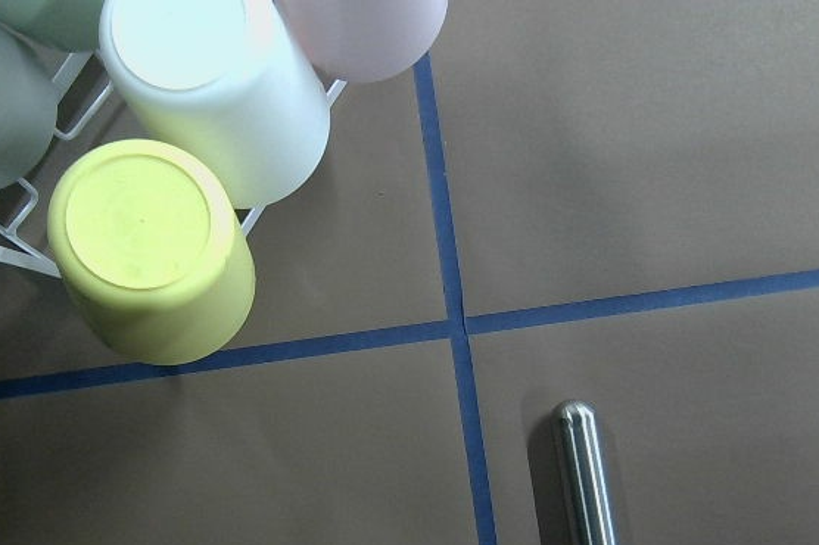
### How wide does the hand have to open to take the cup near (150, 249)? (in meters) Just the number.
0.057

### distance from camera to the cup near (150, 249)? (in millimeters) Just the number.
215

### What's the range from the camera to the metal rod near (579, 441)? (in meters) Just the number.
0.351

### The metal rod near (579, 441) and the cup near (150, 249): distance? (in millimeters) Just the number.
233

